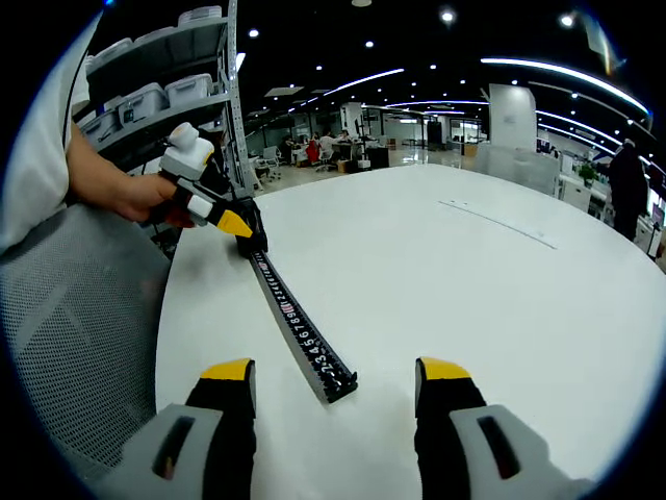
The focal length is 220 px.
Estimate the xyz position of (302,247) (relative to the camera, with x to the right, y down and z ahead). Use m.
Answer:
(-0.052, -0.016, 0.330)

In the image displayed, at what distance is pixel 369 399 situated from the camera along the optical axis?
129 mm

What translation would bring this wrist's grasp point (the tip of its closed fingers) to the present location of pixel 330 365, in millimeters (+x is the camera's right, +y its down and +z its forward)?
(-9, 15, 18)

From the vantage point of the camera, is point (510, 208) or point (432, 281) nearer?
point (432, 281)

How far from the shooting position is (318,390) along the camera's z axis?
0.14 metres

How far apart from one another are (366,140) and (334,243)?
16.882 feet

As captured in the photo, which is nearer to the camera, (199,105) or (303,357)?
(303,357)

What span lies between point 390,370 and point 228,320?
0.17 metres

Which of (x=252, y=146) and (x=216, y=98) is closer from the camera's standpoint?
(x=216, y=98)

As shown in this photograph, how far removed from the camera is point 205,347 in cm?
17.4

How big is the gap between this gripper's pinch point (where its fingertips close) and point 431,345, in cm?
8.3

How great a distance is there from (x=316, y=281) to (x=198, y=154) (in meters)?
0.24

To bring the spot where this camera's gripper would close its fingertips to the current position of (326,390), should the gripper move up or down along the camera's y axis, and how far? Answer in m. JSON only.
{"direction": "down", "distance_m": 0.024}

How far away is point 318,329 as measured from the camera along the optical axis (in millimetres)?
191

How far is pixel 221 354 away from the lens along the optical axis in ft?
0.55

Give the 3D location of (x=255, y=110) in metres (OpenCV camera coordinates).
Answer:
(-2.274, -4.100, 4.846)

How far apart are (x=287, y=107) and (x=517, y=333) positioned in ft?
22.05

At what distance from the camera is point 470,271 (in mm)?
237

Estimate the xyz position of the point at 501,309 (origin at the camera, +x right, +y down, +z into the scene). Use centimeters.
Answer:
(16.9, 5.4, 17.6)

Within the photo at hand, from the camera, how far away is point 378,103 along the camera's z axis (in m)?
5.24

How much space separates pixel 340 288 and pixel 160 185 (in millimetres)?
273

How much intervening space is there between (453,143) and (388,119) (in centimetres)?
195.9

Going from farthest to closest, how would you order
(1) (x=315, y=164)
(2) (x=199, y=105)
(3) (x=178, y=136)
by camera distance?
(1) (x=315, y=164), (2) (x=199, y=105), (3) (x=178, y=136)

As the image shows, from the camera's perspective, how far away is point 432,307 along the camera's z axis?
197 millimetres

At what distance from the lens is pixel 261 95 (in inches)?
167.21

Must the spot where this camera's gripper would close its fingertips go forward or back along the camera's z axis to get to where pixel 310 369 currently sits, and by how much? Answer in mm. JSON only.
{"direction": "forward", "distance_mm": 20}

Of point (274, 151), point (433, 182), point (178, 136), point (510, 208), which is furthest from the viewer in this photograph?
point (274, 151)
